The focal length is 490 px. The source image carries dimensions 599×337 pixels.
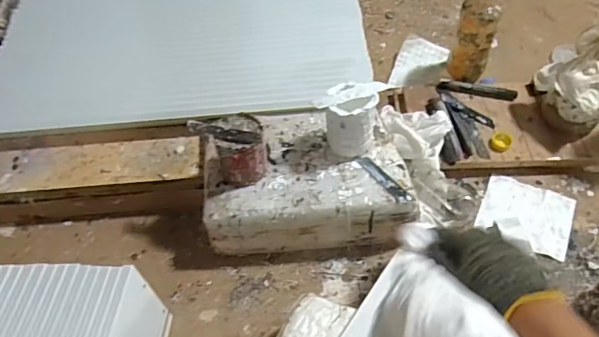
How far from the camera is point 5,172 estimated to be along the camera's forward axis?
71.0 centimetres

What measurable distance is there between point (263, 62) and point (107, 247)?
0.395 meters

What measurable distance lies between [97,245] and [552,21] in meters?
0.959

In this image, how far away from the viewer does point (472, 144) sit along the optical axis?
77.9 cm

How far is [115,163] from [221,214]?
205mm

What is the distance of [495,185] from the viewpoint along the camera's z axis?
76.6 centimetres

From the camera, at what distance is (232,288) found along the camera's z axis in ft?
2.172

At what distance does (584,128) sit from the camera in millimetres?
789

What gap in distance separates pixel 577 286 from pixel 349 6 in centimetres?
57.6

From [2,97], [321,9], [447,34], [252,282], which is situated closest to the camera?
[252,282]

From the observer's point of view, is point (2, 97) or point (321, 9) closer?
point (2, 97)

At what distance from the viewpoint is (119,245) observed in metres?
0.710

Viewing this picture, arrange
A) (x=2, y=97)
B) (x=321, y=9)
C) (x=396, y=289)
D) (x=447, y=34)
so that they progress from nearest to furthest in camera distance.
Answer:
(x=396, y=289) < (x=2, y=97) < (x=321, y=9) < (x=447, y=34)

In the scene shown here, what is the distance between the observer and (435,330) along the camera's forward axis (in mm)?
417

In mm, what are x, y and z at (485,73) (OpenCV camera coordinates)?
(353, -180, 931)

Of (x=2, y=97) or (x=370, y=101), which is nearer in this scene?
(x=370, y=101)

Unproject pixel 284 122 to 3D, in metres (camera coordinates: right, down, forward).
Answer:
(-0.023, -0.069, 0.733)

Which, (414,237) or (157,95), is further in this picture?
(157,95)

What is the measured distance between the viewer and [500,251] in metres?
0.496

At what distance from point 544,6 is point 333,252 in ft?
2.444

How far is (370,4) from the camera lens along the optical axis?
1054 millimetres

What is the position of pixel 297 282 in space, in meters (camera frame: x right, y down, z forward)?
(-0.003, 0.156, 0.665)

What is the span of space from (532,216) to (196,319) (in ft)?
1.666
